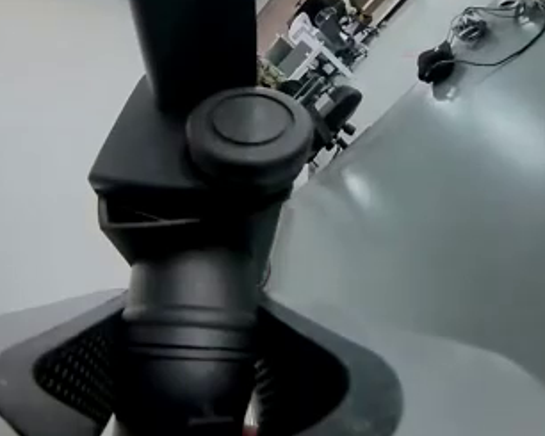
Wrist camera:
Prompt: Depth reading at pixel <430, 262> in centimeters? Answer in a sentence.
Response: The camera is 57.2cm from pixel <430, 262>.

Prompt: Depth reading at pixel <406, 269> in centimeters? Answer in a sentence.
Response: The camera is 61.4cm from pixel <406, 269>.

Prompt: Depth reading at pixel <16, 120> in centimeters? Answer in a sentence.
Response: The camera is 56.4cm from pixel <16, 120>.

